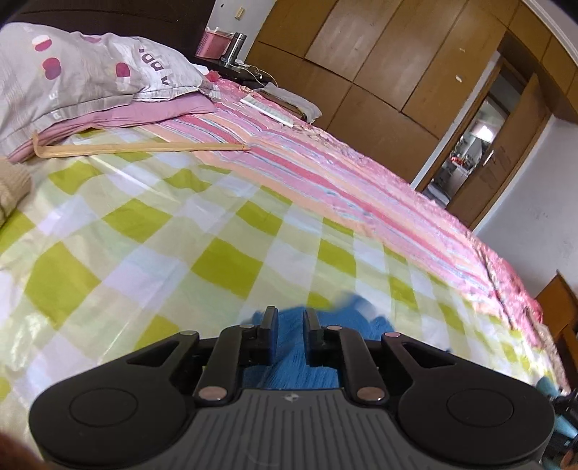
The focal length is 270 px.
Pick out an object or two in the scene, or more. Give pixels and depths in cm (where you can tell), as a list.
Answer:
- cream knit (11,184)
- green-and-white checked sheet (152,224): 23.9 cm
- small blue knitted sweater (293,347): 19.0 cm
- wooden stick (137,148): 33.8 cm

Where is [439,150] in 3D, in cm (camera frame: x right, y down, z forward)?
(139.5, -93.7, 213.7)

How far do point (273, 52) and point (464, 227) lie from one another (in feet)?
5.944

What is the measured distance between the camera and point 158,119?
1.470 feet

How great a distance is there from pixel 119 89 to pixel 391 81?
1930 millimetres

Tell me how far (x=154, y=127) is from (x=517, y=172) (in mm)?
3342

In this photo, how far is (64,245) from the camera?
163mm

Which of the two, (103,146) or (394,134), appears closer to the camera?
(103,146)

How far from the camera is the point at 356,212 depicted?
517 mm

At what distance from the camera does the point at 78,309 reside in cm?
14.2

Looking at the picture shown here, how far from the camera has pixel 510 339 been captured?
44.5cm

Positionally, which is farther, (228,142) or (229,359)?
(228,142)

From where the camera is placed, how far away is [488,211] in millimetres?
2484

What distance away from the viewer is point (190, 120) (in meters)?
0.534

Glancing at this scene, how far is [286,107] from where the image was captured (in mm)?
1099

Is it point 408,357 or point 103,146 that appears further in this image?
point 103,146

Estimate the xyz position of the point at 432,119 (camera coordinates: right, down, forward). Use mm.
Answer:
(1102, -1021, 1711)

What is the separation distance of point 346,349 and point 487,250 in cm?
127.4
